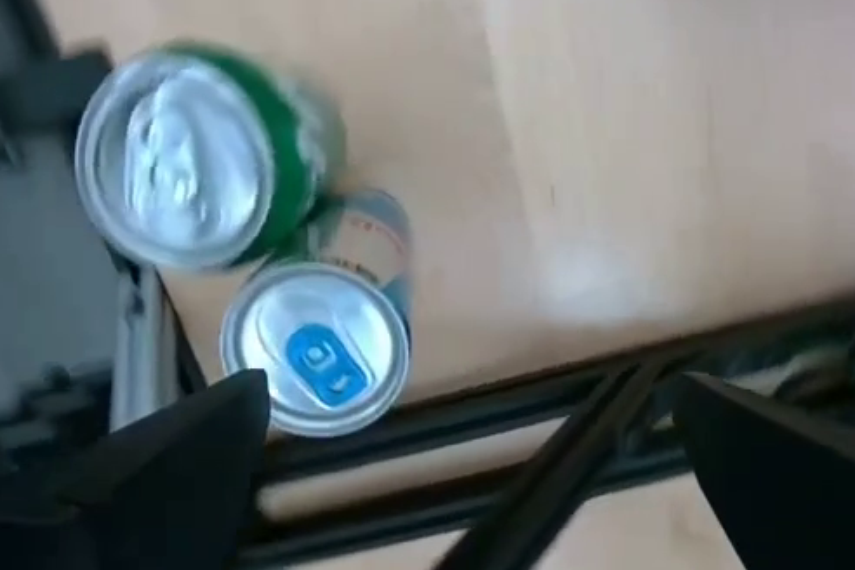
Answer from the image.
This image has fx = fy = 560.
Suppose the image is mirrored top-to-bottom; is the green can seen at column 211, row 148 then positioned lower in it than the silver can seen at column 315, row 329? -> yes
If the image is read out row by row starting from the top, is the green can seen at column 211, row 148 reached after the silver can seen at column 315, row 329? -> no
